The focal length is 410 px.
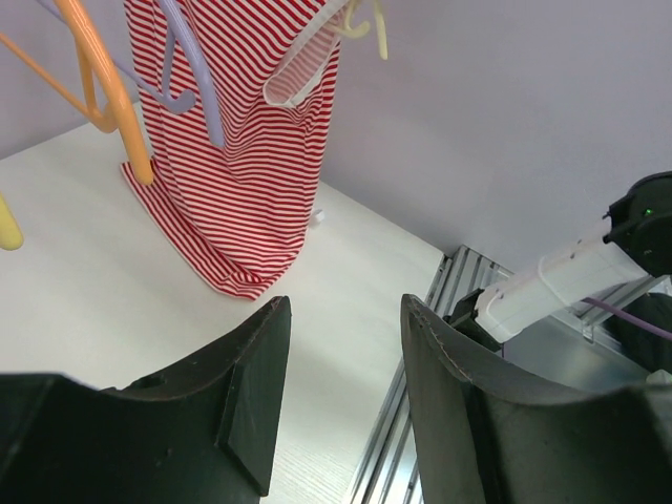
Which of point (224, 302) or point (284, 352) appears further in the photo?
point (224, 302)

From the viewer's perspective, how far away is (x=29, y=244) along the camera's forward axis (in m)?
0.565

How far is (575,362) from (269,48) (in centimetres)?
74.3

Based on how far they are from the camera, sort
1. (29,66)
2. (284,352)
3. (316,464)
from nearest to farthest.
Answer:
(284,352), (316,464), (29,66)

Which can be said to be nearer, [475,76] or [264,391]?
[264,391]

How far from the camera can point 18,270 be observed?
53.6cm

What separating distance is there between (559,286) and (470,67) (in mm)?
393

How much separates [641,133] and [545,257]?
31.4 cm

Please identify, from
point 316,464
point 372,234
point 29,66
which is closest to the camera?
point 316,464

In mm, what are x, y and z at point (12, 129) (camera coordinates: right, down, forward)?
(-518, -194, 638)

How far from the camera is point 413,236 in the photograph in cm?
85.1

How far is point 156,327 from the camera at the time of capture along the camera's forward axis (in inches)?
21.65

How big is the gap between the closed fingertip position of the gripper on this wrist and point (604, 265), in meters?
0.377

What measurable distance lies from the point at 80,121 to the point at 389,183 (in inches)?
23.45

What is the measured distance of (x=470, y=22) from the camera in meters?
0.620

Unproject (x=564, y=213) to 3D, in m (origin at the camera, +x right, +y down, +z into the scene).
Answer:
(0.402, -0.070, 0.733)

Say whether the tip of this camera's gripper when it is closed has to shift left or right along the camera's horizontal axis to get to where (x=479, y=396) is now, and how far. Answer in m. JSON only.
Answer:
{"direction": "right", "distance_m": 0.021}

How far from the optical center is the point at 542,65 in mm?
614

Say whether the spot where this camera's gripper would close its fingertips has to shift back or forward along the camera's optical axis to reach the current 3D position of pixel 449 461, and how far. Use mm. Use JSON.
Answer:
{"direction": "back", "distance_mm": 70}

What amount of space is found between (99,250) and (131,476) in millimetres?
637

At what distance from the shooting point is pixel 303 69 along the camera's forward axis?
1.534 feet

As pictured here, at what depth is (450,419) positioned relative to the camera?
3.06 inches

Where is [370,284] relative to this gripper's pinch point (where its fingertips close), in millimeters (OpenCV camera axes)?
(50, 36, 577)

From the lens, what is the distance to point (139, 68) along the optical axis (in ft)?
1.869

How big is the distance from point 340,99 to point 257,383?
2.506 ft

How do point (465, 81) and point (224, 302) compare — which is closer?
point (224, 302)

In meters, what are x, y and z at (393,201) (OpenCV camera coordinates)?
(0.110, -0.109, 0.872)
